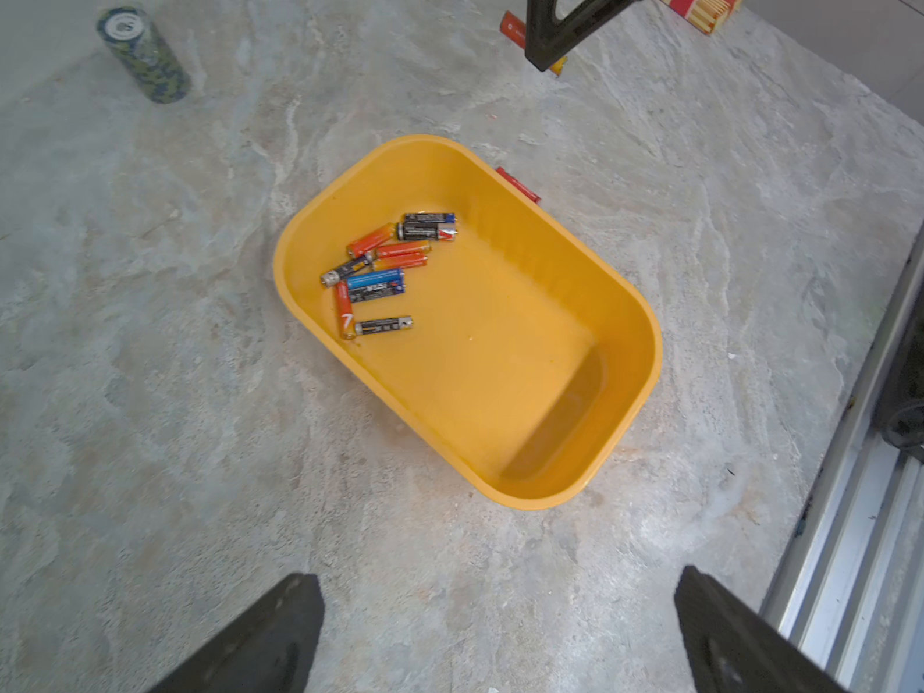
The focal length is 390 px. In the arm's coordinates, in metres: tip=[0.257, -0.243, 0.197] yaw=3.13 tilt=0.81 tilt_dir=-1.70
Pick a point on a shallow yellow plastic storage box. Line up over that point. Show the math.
Shallow yellow plastic storage box: at (518, 374)
Going straight down, the gripper lands at: (473, 532)
Error right in the picture ≈ 0.034 m
Error up in the picture ≈ 0.106 m
Picture right, in the arm's axes = (cos(yaw), sin(yaw)) = (cos(3.13), sin(3.13)) = (-1.000, 0.012)
Picture up, in the arm's axes = (-sin(yaw), cos(yaw)) = (-0.012, -1.000)
Move = error right * picture right + error up * picture up = 0.034 * (-1.000, 0.012) + 0.106 * (-0.012, -1.000) = (-0.035, -0.106) m
New position = tip + move = (0.257, -0.243) + (-0.035, -0.106) = (0.222, -0.349) m
Distance to move = sqrt((-0.035)^2 + (-0.106)^2) = 0.112 m
Lined up to begin with (within 0.02 m)? 0.112 >= 0.02, so no
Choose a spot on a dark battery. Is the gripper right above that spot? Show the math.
Dark battery: at (390, 323)
Going straight down, the gripper lands at: (473, 532)
Error right in the picture ≈ -0.066 m
Error up in the picture ≈ 0.139 m
Picture right, in the arm's axes = (cos(yaw), sin(yaw)) = (cos(3.13), sin(3.13)) = (-1.000, 0.012)
Picture up, in the arm's axes = (-sin(yaw), cos(yaw)) = (-0.012, -1.000)
Move = error right * picture right + error up * picture up = -0.066 * (-1.000, 0.012) + 0.139 * (-0.012, -1.000) = (0.064, -0.140) m
New position = tip + move = (0.257, -0.243) + (0.064, -0.140) = (0.321, -0.383) m
Distance to move = sqrt(0.064^2 + (-0.140)^2) = 0.154 m
Lined up (within 0.02 m)? 0.154 >= 0.02, so no
